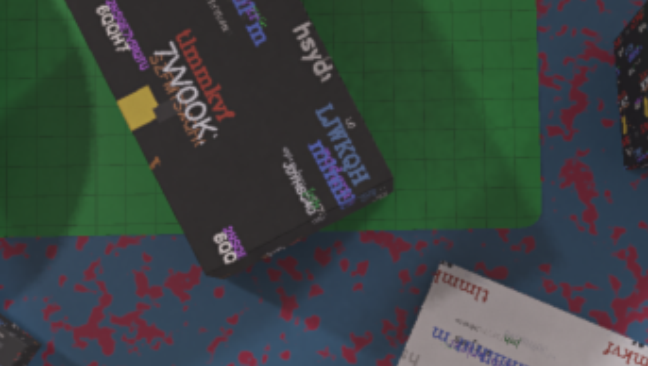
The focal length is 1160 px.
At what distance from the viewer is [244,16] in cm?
59.8

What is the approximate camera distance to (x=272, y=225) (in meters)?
0.58

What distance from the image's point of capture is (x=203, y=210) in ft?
1.93

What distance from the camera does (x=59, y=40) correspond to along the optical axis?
2.204ft

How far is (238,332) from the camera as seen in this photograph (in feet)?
2.13

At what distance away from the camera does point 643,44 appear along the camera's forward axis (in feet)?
1.91
